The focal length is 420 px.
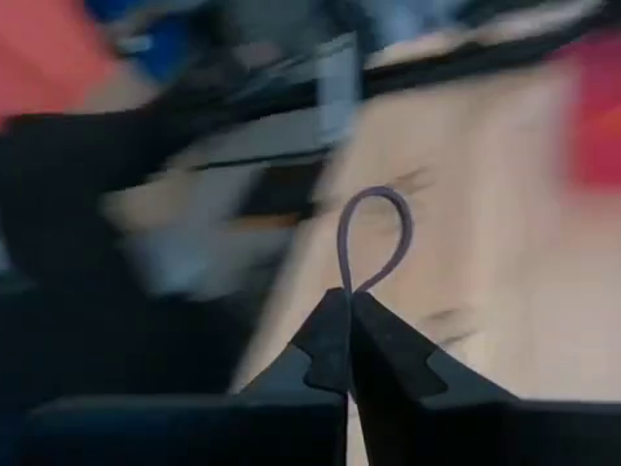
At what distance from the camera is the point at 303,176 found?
593mm

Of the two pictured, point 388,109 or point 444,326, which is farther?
point 388,109

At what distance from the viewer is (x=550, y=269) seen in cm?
36.0

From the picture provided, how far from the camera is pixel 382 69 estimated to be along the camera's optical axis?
713 mm

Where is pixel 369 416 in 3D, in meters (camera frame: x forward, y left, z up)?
(0.084, -0.012, -0.037)

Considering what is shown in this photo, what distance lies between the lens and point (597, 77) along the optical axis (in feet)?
1.583

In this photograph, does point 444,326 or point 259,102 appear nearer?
point 444,326

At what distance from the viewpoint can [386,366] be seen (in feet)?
0.241

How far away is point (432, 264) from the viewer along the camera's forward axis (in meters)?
0.408

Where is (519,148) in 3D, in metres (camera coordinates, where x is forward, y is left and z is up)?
(0.480, -0.241, 0.098)

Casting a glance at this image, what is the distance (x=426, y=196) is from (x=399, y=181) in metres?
0.047

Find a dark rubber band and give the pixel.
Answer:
(370,237)

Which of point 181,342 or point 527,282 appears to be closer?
point 527,282

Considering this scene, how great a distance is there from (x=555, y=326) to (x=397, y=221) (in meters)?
0.190

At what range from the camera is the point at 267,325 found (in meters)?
0.429

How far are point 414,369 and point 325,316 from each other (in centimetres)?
2.6

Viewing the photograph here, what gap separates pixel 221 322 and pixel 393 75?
0.480m

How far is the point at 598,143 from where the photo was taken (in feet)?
1.203
